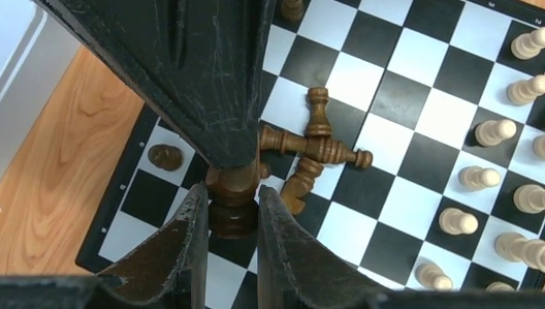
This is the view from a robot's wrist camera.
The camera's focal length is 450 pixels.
greater camera distance (the surface at x=261, y=209, the surface at x=36, y=100): The surface at x=36, y=100.
the surface at x=131, y=235 depth value: 29.6 cm.
est. distance the surface at x=360, y=4 to the surface at x=50, y=101: 23.4 cm.
the surface at x=191, y=170 camera range: 29.9 cm.
